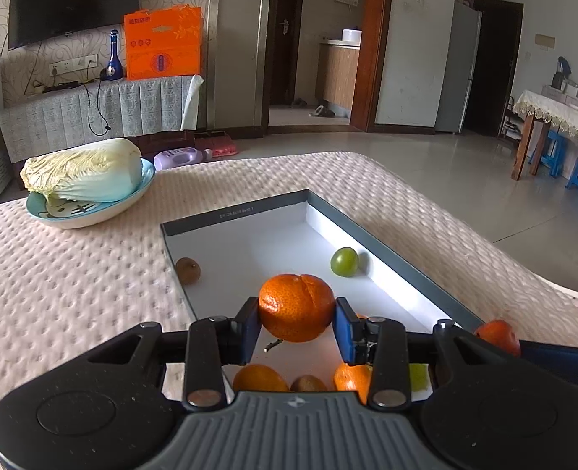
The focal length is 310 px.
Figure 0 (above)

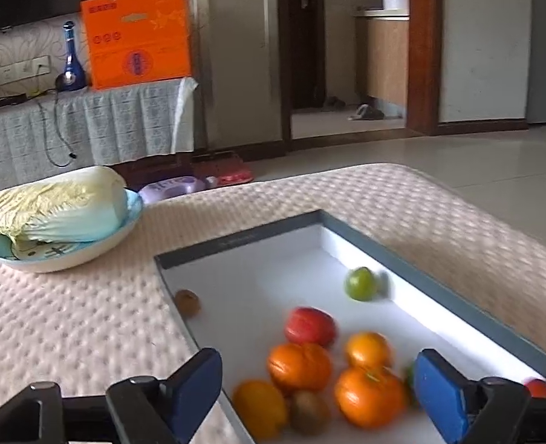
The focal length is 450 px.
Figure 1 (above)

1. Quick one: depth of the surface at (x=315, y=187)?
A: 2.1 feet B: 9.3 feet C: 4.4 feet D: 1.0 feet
A: 2.1 feet
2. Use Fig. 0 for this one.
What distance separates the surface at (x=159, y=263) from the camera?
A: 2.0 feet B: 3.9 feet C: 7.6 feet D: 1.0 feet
D: 1.0 feet
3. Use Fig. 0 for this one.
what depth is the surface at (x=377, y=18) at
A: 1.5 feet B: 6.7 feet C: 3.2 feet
B: 6.7 feet
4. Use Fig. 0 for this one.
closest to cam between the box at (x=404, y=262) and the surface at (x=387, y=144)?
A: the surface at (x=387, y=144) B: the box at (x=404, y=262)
B: the box at (x=404, y=262)
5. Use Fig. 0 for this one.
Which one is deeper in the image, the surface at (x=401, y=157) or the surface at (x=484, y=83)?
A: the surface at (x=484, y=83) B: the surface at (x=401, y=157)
A: the surface at (x=484, y=83)
